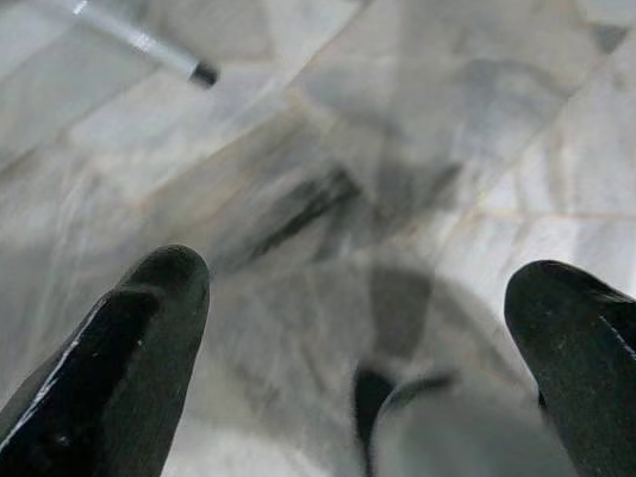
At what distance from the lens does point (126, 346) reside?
2.48 inches

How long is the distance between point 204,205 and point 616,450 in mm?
634

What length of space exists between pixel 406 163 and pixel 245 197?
224 mm

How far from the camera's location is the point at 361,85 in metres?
0.677

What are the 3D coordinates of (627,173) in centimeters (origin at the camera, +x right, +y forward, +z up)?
(42.7, 66.0, 9.0)

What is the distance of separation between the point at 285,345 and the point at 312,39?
1.391 feet

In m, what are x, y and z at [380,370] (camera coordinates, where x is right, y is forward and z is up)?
(0.081, 0.627, -0.171)

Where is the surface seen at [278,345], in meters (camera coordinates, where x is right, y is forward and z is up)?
(-0.052, 0.634, -0.139)

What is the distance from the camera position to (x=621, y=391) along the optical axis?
67 millimetres

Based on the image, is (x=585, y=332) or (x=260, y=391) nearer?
(x=585, y=332)

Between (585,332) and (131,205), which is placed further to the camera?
(131,205)

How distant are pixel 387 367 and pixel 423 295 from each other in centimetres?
10.6

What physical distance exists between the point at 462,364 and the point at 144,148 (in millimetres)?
519

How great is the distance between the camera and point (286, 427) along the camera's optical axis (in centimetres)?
61.9

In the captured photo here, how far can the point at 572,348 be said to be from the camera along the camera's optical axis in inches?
3.10

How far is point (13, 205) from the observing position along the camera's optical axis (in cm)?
67.7

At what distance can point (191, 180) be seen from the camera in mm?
670

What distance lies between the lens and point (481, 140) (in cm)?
66.6

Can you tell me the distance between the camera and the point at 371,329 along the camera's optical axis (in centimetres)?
63.5

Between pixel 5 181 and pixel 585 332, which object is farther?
pixel 5 181
